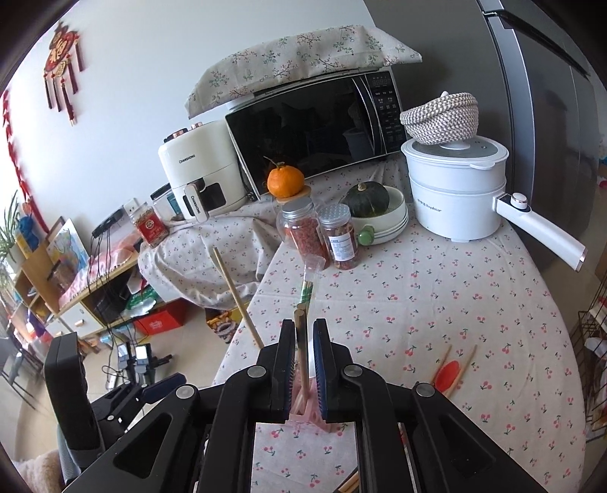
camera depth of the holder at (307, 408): 0.184 m
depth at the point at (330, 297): 0.417 m
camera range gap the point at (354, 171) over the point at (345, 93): 0.174 m
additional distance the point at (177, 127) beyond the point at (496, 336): 0.455 m
